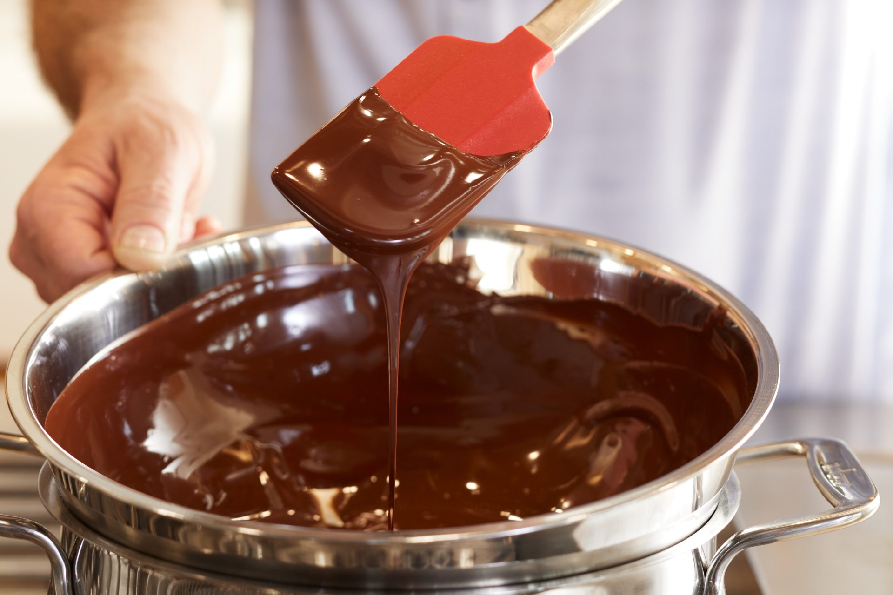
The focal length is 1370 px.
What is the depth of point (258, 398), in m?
0.449
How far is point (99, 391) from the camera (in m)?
0.403
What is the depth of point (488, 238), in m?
0.448
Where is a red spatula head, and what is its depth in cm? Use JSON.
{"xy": [475, 91], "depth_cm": 39.2}
